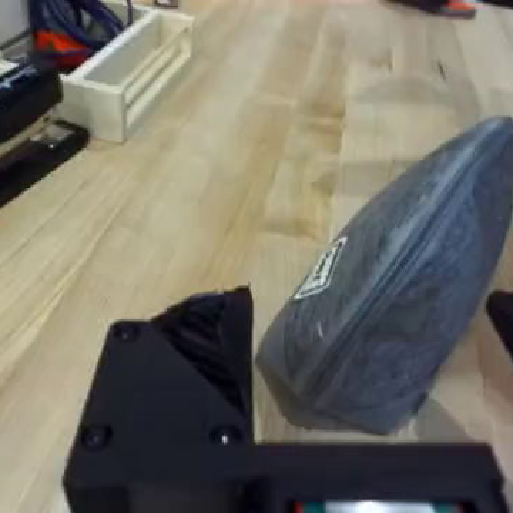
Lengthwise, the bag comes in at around 19.1 cm.
